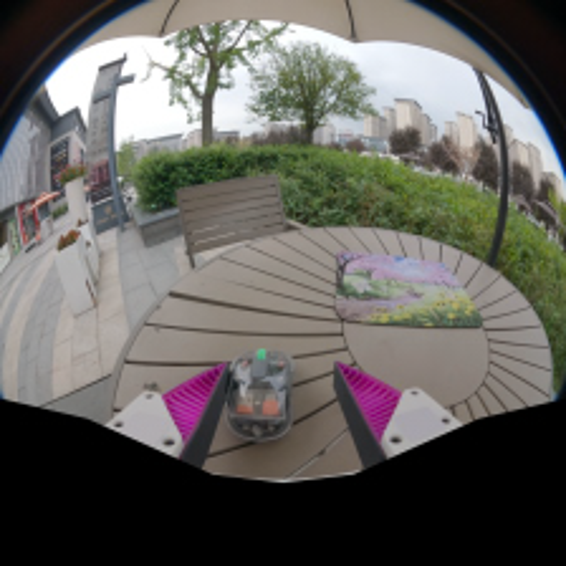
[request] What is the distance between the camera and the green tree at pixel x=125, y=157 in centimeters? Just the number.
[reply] 346.8
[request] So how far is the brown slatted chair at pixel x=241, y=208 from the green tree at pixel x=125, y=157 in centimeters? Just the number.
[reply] 501.6
